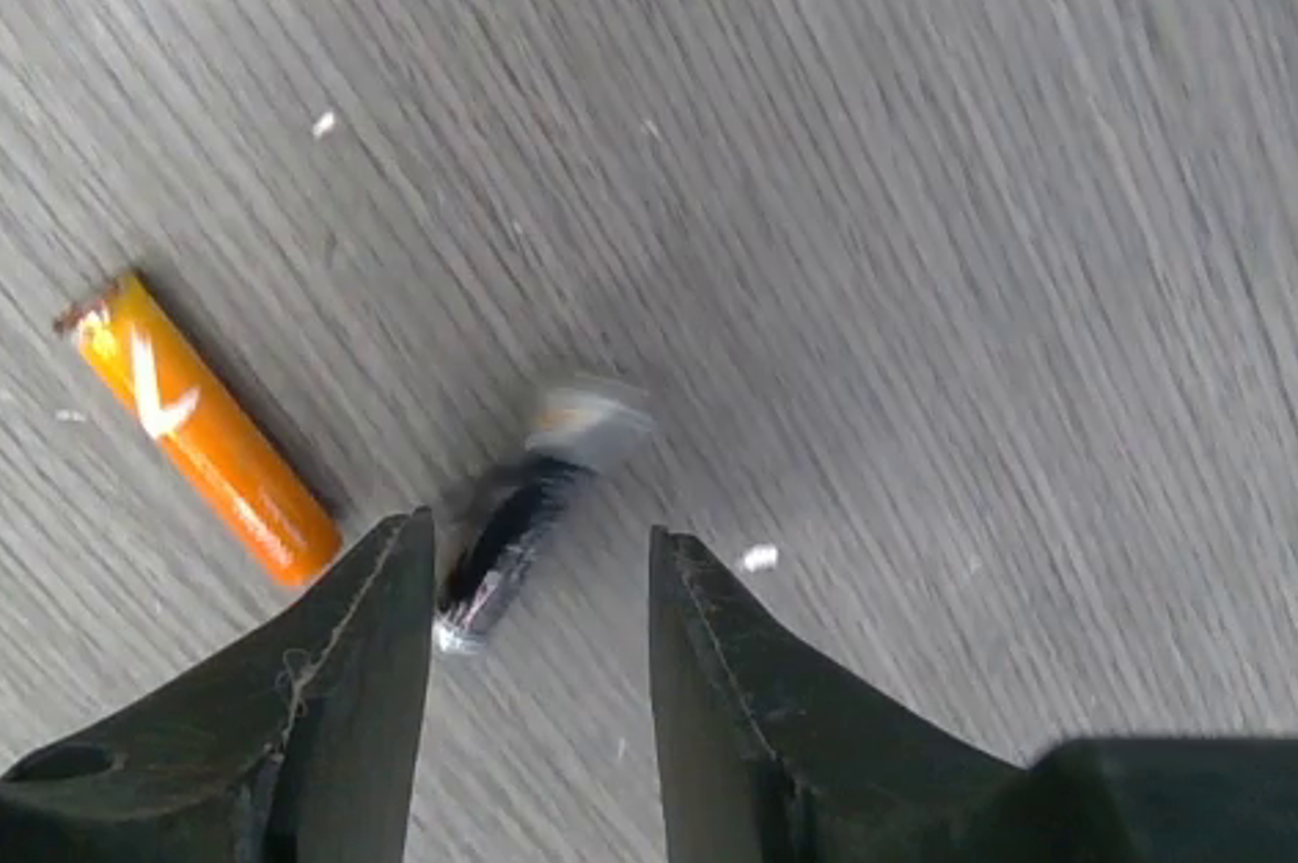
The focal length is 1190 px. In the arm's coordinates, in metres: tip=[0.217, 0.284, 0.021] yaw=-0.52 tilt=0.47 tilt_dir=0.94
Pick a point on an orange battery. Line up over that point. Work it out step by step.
Orange battery: at (136, 347)
Where the gripper would land: (532, 515)
Offset right in the image: about -0.047 m
Offset up in the image: about 0.026 m
Image right, in the arm's axes = (cos(yaw), sin(yaw)) = (cos(-0.52), sin(-0.52)) = (0.868, -0.497)
Image up, in the arm's axes = (-sin(yaw), cos(yaw)) = (0.497, 0.868)
Move = offset right * image right + offset up * image up = -0.047 * (0.868, -0.497) + 0.026 * (0.497, 0.868) = (-0.028, 0.046) m
New position = tip + move = (0.217, 0.284) + (-0.028, 0.046) = (0.189, 0.330) m
Length of the move = sqrt((-0.028)^2 + 0.046^2) = 0.054 m
Already lined up (within 0.02 m)? 0.054 >= 0.02, so no
